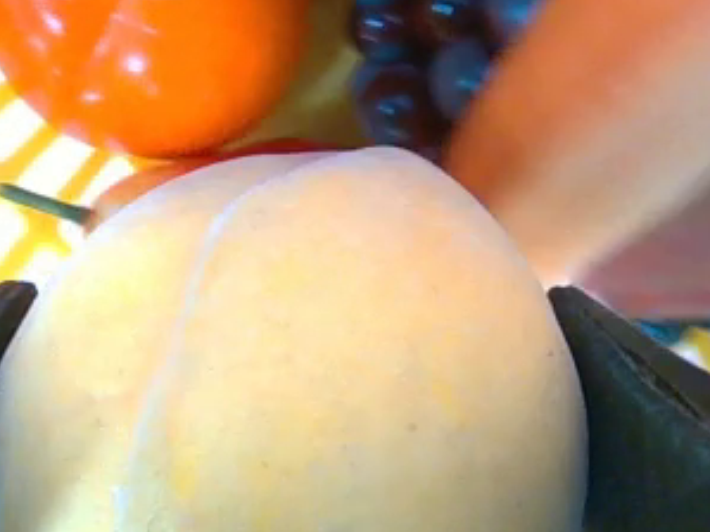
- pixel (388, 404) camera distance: 9.7 cm.
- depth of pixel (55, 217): 21.7 cm.
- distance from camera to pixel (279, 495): 9.3 cm.
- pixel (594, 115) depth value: 13.8 cm.
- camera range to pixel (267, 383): 9.6 cm.
